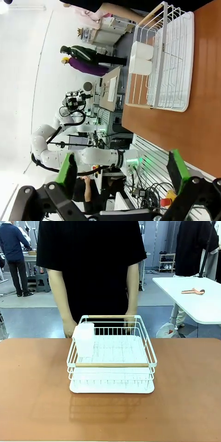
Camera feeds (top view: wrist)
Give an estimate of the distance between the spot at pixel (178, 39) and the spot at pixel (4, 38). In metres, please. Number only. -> 5.0
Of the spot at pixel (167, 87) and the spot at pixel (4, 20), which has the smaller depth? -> spot at pixel (167, 87)
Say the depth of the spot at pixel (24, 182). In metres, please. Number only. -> 3.4
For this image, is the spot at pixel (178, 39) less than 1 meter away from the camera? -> Yep.
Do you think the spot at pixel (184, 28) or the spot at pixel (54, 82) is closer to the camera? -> spot at pixel (184, 28)
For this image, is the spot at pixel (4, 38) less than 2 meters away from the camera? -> Nope.
